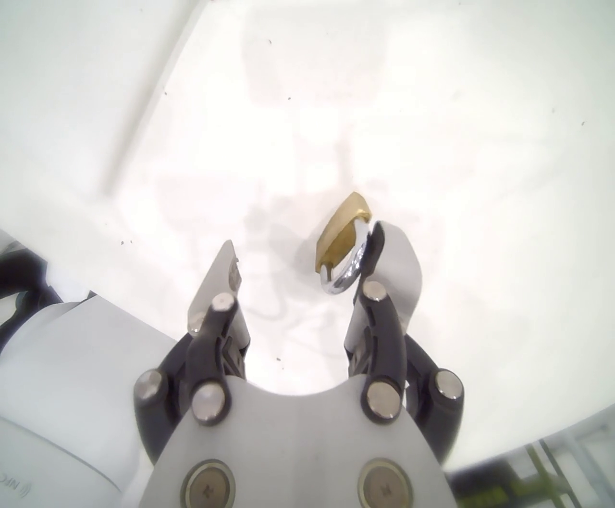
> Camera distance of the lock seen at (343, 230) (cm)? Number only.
11.9
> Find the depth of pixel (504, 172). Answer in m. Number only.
0.132
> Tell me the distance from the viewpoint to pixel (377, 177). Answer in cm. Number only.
13.8
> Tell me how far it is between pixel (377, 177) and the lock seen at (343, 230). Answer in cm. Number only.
4.5
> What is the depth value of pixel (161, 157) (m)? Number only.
0.139
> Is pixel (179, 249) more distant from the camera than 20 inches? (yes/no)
no
